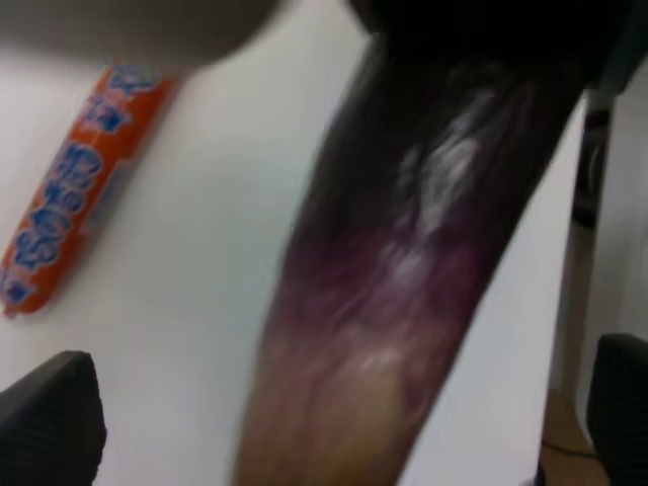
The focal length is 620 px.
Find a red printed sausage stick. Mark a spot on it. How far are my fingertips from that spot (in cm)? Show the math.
Where the fingertips would meet: at (345, 388), depth ≈ 12.0 cm
Red printed sausage stick: at (71, 217), depth ≈ 27.3 cm
Ahead = object depth - fingertip depth = 27.3 - 12.0 = 15.3 cm
Right of the fingertips ≈ -11.6 cm
Down from the fingertips ≈ -4.0 cm
Straight-line distance = √(ahead² + right² + down²) = √(15.3² + (-11.6)² + (-4.0)²) = 19.6 cm
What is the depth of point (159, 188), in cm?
29.6
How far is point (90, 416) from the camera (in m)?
0.12
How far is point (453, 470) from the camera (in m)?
0.31
